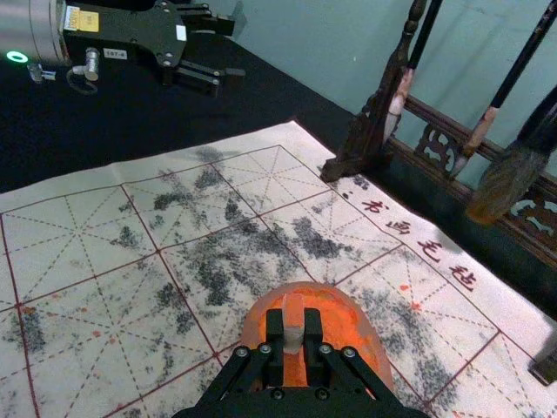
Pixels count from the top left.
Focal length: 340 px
closer to camera: the spot seen at (293, 325) or the surface at (124, 387)? Reply in plain English. Answer: Between the spot seen at (293, 325) and the surface at (124, 387), the lens is nearest to the spot seen at (293, 325).
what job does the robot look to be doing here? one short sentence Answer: It seems to be handling a small pale object at a round orange item on a calligraphy practice sheet.
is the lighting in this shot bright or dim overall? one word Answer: Dim
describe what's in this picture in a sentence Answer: A black gripper is over a round orange item on a gridded calligraphy sheet with dark smudges, with brushes hanging from a carved wooden stand and another robot arm at the upper left.
